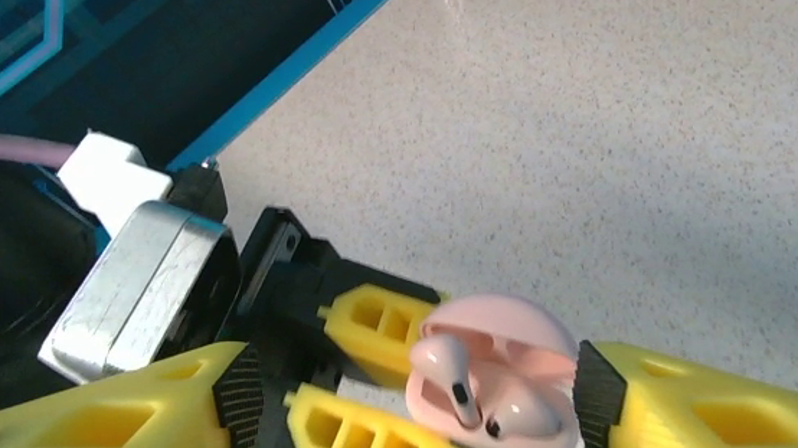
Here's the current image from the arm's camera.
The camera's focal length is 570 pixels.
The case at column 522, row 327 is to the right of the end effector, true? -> Yep
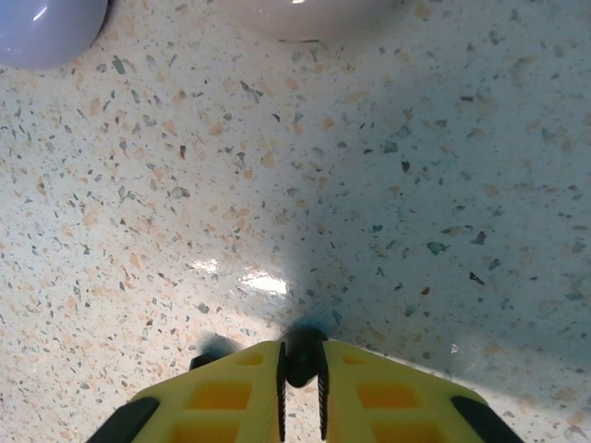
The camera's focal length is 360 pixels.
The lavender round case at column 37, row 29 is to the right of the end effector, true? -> Nope
